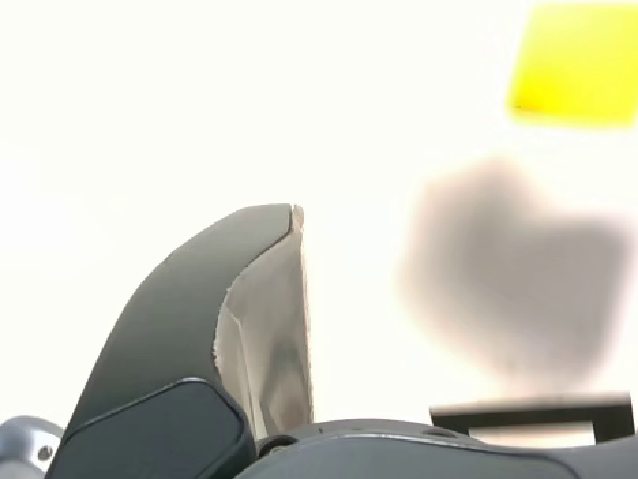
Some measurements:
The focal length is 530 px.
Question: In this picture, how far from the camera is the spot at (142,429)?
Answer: 2.6 inches.

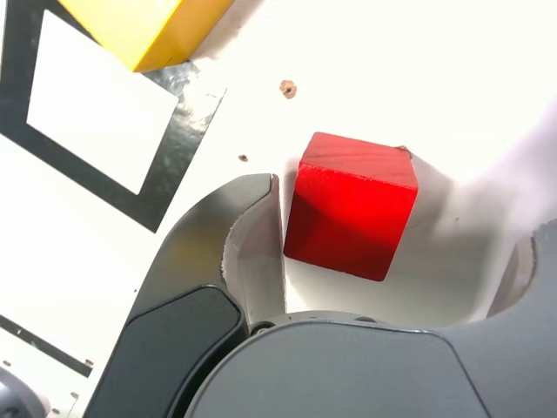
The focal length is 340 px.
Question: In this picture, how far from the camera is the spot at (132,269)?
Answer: 8.4 inches.

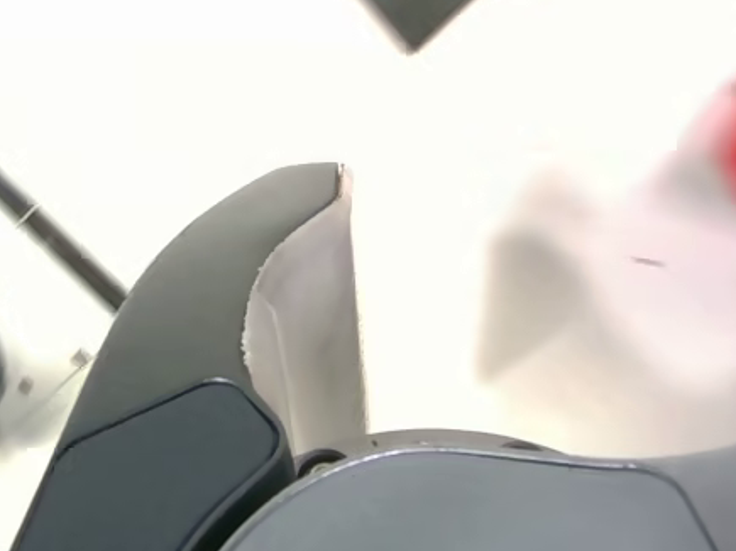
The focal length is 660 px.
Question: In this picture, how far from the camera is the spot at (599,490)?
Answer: 2.3 inches.

